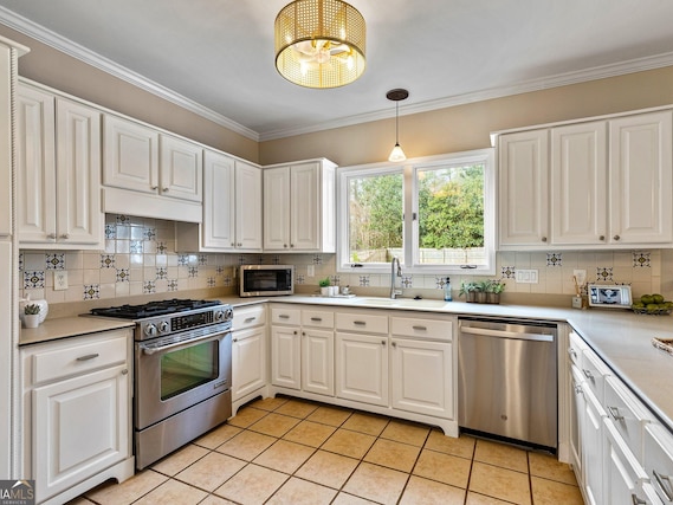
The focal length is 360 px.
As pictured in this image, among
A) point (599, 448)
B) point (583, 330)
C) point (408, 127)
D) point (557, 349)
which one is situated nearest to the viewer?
point (599, 448)

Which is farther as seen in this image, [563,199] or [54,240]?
[563,199]

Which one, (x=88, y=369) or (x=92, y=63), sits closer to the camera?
(x=88, y=369)

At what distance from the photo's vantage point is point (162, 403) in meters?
2.27

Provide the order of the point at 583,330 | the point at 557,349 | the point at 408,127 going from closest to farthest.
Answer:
1. the point at 583,330
2. the point at 557,349
3. the point at 408,127

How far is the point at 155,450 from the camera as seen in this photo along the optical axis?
2.22 meters

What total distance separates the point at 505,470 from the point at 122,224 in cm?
310

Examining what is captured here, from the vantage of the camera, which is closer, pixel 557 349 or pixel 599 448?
pixel 599 448

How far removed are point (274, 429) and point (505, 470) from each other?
1.57 meters

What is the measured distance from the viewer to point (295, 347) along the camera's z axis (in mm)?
3152

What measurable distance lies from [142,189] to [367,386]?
2.23 meters

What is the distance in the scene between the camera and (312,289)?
3.81 metres

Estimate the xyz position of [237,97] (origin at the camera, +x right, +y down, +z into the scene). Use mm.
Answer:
(-875, -1367, 3171)

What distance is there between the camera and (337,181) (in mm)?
3686

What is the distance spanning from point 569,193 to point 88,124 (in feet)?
10.5

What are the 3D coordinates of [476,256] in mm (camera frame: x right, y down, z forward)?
(1231, 32, 3149)

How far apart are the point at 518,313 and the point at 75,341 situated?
263 cm

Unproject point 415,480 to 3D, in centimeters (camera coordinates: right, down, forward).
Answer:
(46, 132, 208)

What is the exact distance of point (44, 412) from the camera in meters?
1.76

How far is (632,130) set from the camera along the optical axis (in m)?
2.33

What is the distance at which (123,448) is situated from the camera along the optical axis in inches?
82.6

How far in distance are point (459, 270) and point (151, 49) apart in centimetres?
287

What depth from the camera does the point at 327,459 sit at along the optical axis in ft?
7.54
